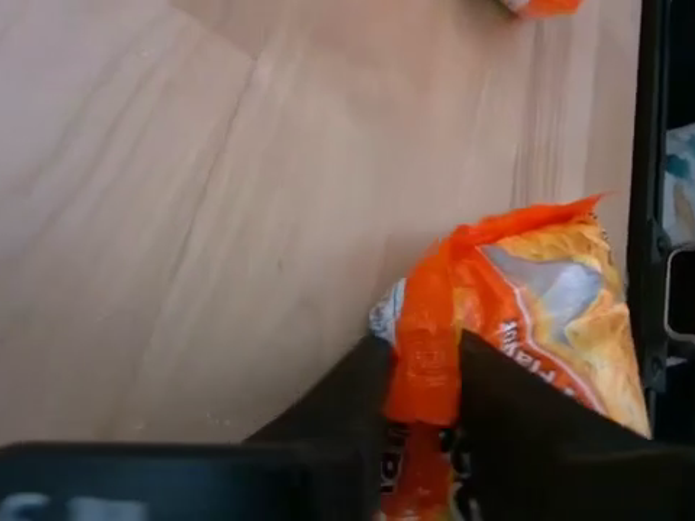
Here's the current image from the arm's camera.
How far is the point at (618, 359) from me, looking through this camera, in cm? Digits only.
11.2

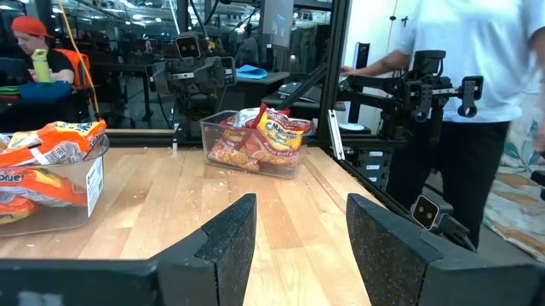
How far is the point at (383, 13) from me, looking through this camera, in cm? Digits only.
297.8

